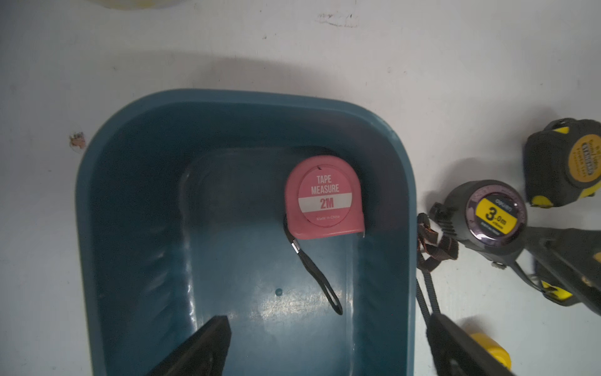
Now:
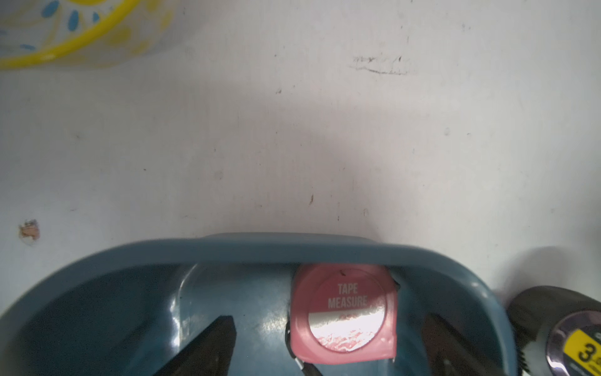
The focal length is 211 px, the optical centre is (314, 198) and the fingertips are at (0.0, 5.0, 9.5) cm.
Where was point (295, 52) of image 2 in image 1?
[275, 9]
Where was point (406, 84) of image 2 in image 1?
[356, 34]
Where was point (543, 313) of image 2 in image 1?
[463, 193]
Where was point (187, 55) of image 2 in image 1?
[195, 10]
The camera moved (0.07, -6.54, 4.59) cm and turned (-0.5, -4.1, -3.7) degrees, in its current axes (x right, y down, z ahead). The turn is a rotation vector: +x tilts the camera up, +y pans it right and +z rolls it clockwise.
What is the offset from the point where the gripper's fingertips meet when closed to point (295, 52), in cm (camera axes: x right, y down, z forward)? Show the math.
In image 1: (275, 9)
Lens distortion: small, but non-square pixels can throw off triangulation
Depth by eye ≈ 12.4 cm
Right of the camera ≈ -1.1 cm
Down from the camera ≈ -8.1 cm
From the fingertips = (right, down, depth) − fingertips = (-1.1, -8.1, 12.4) − (0.0, 5.0, 9.5) = (-1.1, -13.1, 2.9) cm
Between the fingers? no
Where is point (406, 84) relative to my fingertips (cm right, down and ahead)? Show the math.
In image 1: (356, 34)
Lens distortion: small, but non-square pixels can throw off triangulation
Depth by eye ≈ 13.4 cm
Right of the camera ≈ 5.8 cm
Down from the camera ≈ -6.8 cm
From the fingertips = (right, down, depth) − fingertips = (5.8, -6.8, 13.4) − (0.0, 5.0, 9.5) = (5.8, -11.8, 3.9) cm
Between the fingers? no
